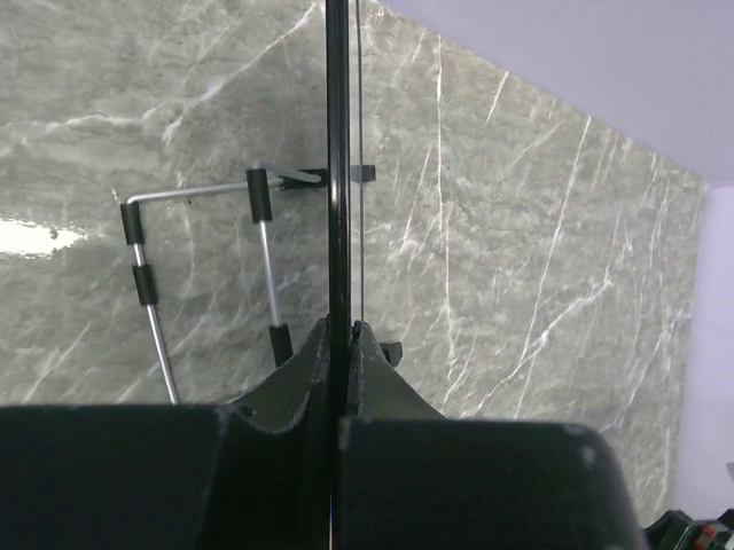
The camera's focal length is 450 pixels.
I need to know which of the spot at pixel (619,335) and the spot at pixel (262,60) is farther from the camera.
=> The spot at pixel (619,335).
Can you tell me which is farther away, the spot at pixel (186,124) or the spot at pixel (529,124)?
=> The spot at pixel (529,124).
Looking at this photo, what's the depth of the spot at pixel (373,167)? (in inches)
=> 14.7 inches.
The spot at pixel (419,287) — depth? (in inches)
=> 16.1 inches.
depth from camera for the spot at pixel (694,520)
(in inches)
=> 13.8 inches.
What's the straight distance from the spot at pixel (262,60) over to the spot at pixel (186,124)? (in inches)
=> 3.0 inches.
